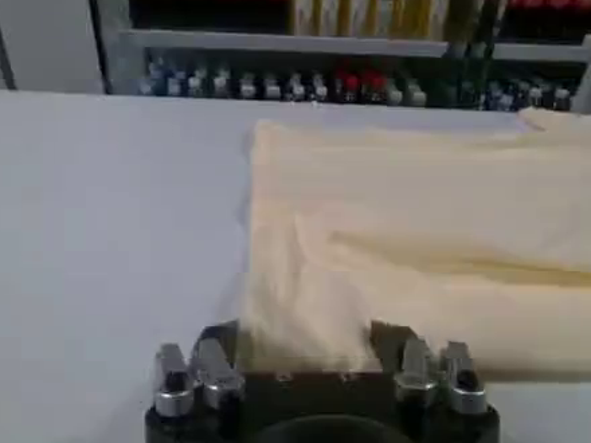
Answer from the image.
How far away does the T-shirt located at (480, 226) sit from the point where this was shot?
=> about 0.333 metres
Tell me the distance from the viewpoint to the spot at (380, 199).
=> about 0.360 metres
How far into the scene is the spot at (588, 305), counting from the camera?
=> about 0.269 metres
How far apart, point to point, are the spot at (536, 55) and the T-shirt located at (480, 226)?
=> about 1.140 metres
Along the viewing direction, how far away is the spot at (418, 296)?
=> about 0.263 metres
